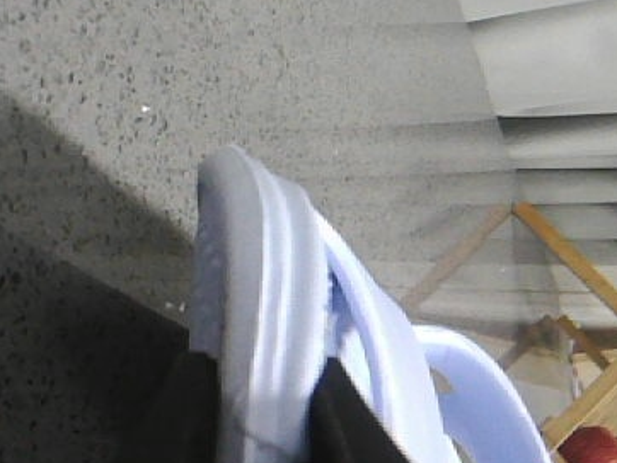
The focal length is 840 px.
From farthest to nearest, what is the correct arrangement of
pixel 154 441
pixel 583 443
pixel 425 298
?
pixel 583 443 > pixel 425 298 > pixel 154 441

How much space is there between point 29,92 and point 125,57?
0.04 m

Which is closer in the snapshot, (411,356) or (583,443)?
(411,356)

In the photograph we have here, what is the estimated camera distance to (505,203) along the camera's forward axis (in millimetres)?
898

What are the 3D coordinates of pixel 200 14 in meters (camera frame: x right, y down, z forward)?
(-0.037, -0.073, 0.279)

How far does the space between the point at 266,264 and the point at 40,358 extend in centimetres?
11.7

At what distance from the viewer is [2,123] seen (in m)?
0.19

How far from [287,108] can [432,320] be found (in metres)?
0.28

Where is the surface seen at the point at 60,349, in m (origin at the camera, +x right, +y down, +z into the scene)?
(-0.063, 0.030, 0.211)

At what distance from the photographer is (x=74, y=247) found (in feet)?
0.71

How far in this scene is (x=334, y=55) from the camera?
406mm

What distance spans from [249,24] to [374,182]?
0.560 ft

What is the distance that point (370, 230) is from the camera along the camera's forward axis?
46.0 cm

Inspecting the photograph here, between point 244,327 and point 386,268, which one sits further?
point 386,268

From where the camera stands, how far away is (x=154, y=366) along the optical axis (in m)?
0.25

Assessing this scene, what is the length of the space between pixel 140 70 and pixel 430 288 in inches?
14.86

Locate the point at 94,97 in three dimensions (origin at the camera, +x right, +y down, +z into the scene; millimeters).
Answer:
(-58, -36, 224)

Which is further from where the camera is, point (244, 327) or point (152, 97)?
point (152, 97)

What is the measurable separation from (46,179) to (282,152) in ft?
0.50

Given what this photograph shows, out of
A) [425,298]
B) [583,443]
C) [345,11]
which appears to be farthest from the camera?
[583,443]

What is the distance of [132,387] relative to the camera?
0.793ft

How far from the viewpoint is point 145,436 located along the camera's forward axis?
0.294 ft

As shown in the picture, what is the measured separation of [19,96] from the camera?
0.642 feet
